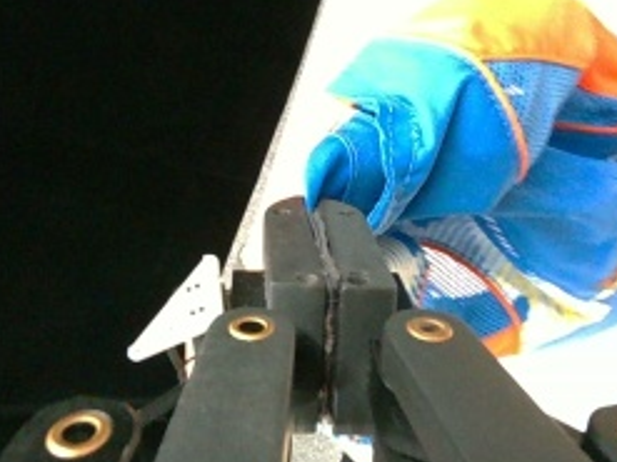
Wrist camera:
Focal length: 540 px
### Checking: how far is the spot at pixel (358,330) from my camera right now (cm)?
Estimated at 8.5 cm.

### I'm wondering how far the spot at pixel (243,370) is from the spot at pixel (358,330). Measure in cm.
I'd say 2.5 cm.

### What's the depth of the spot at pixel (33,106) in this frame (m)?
It's about 1.014 m away.

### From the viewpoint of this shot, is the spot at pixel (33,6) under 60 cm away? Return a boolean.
false

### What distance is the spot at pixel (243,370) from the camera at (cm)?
Roughly 6.5 cm from the viewpoint.

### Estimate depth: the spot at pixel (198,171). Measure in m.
Approximately 1.279 m.

